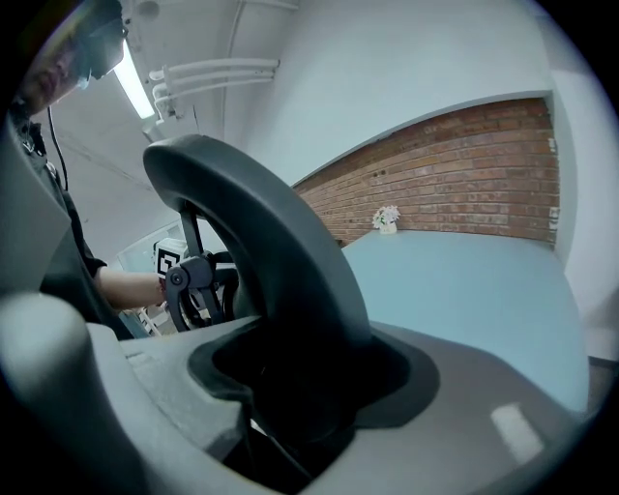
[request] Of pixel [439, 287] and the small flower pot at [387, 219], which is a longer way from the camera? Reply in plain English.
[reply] It's the small flower pot at [387, 219].
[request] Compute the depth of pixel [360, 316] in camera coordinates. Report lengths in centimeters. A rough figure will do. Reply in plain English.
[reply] It's about 6 centimeters away.
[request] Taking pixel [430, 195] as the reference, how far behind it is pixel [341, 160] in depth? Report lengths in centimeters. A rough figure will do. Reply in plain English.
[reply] 46 centimeters, approximately.
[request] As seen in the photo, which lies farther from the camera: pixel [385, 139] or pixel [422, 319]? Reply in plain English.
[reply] Pixel [385, 139] is deeper.
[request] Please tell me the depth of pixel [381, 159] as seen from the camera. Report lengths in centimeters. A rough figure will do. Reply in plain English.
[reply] 91 centimeters.
